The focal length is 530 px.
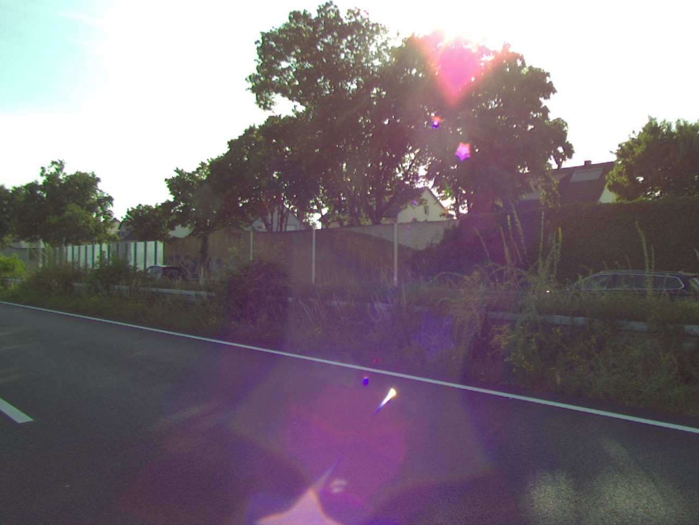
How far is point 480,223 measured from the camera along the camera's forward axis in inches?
843

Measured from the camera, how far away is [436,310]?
7.96 meters

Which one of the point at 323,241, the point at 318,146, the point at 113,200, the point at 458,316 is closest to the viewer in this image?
the point at 458,316

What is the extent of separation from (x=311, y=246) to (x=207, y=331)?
18.4 m

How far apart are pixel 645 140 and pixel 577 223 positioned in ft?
14.8

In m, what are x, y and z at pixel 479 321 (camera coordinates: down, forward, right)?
(0.80, 7.29, 1.81)

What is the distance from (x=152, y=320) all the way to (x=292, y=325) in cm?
530

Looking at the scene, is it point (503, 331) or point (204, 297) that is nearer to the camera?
point (503, 331)

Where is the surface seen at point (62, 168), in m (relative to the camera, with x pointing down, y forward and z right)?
(-13.07, 79.64, -40.60)

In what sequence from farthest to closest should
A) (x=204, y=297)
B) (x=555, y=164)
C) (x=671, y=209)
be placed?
(x=555, y=164) → (x=671, y=209) → (x=204, y=297)

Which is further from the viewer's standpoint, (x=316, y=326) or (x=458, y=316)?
(x=316, y=326)

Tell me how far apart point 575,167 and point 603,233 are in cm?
2941

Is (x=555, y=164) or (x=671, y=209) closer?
(x=671, y=209)

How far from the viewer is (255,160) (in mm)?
35552

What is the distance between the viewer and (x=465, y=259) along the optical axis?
22.0 metres

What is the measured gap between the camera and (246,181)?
38454 millimetres

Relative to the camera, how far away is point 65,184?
74.3m

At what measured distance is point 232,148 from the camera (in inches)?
1488

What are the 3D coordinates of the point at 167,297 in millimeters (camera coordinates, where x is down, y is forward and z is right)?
(879, 14398, -4704)

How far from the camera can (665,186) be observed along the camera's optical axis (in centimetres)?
1897

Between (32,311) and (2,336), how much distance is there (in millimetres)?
6497

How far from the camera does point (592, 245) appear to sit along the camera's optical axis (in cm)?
1816

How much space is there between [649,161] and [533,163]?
16.9ft
